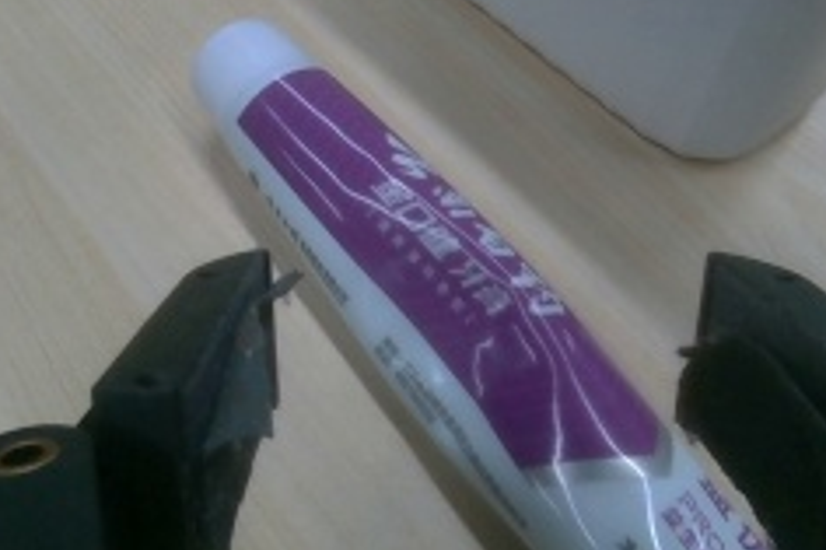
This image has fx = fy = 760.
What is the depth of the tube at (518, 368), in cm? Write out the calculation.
Real size: about 3.6 cm
Endpoints: (434, 442), (576, 317)
Apparent size = sqrt((576 - 434)^2 + (442 - 317)^2) = 189 px
Distance from the camera = focal length * real size / apparent size = 760 * 3.6 / 189 = 14.5 cm
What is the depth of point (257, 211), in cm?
18.6
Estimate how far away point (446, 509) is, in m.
0.15
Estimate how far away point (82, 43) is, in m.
0.21
